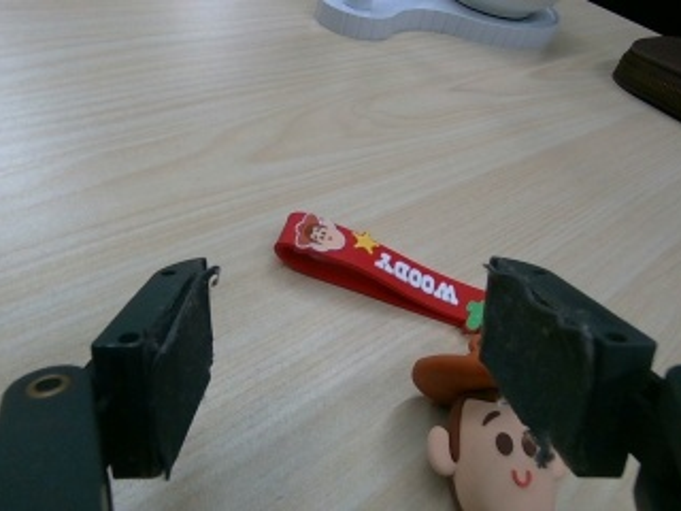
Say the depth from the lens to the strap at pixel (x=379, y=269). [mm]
Approximately 156 mm.
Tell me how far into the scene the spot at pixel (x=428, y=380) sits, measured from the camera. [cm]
12.7 cm, roughly.
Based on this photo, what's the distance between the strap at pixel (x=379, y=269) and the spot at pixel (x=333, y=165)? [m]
approx 0.073 m
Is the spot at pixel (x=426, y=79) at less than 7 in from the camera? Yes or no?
no
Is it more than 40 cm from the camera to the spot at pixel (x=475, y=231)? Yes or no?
no
